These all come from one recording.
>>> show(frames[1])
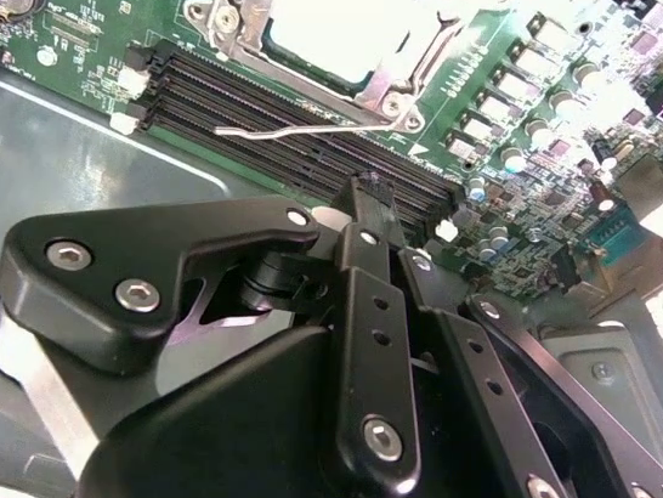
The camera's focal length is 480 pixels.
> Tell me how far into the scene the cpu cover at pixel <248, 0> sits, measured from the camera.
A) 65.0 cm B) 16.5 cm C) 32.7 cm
B
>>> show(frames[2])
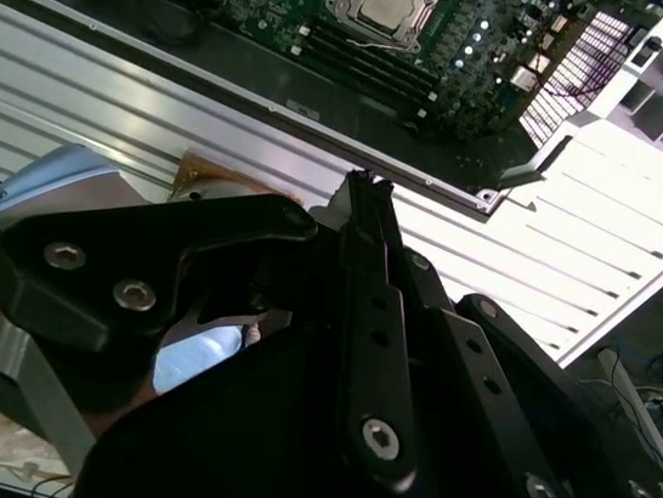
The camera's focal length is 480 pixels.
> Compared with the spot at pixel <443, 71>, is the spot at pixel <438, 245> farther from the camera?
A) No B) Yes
B
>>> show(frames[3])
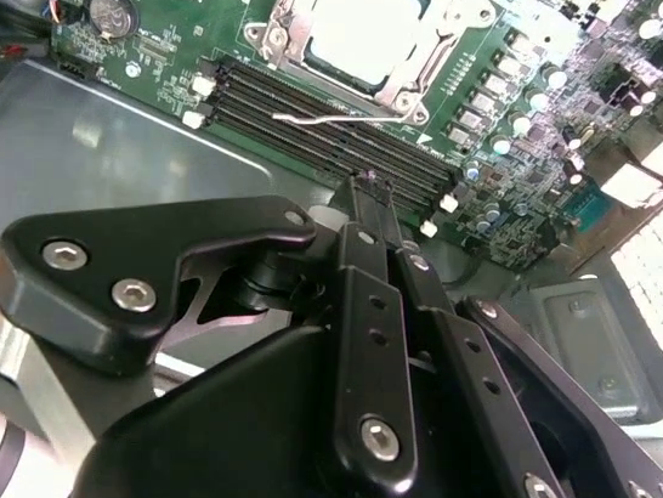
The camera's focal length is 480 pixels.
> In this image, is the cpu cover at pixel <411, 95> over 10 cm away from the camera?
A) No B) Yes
B
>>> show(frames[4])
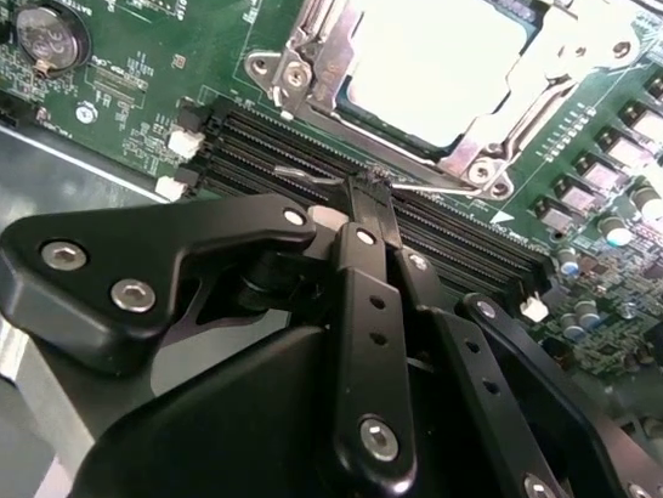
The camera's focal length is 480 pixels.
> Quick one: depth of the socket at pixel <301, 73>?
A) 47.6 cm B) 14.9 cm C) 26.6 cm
B
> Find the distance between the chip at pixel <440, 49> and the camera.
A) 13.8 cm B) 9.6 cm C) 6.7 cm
A
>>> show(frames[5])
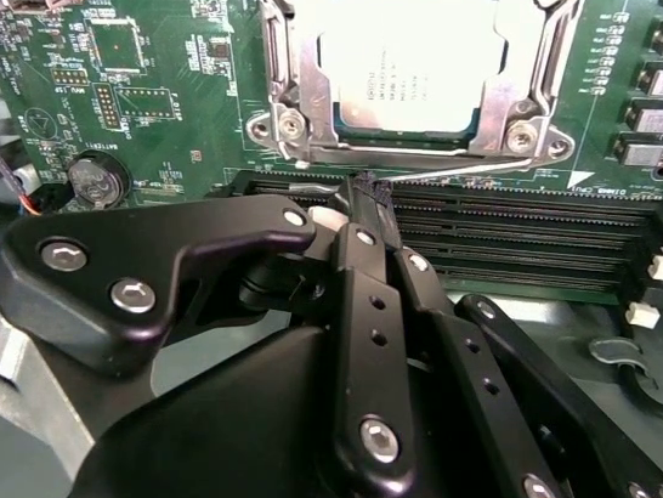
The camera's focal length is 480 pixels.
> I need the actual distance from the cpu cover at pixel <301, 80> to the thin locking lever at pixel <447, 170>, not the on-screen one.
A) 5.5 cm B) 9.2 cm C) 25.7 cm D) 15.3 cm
A
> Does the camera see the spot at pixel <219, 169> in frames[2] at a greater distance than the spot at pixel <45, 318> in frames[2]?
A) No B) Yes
B
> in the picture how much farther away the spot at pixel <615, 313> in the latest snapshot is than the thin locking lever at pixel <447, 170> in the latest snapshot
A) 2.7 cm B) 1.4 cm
A
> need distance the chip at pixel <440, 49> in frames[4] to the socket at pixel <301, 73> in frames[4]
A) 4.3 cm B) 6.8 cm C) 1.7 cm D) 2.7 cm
A
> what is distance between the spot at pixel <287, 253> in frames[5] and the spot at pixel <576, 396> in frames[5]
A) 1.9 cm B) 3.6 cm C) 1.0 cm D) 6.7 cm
D
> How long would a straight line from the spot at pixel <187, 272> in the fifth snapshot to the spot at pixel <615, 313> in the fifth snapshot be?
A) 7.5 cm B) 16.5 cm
B
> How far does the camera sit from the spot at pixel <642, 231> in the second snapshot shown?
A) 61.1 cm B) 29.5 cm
A
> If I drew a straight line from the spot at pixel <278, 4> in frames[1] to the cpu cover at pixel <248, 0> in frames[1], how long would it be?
1.1 cm
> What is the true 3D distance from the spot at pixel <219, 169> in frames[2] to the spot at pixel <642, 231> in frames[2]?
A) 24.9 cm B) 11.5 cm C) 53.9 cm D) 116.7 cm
C
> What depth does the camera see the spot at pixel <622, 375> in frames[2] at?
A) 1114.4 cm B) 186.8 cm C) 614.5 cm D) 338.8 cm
B
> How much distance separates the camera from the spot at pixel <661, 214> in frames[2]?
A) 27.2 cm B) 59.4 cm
B
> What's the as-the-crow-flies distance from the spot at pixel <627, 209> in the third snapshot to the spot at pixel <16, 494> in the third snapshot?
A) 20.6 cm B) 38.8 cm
B
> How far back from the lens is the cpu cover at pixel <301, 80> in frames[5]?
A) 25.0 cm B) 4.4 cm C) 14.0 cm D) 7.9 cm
C
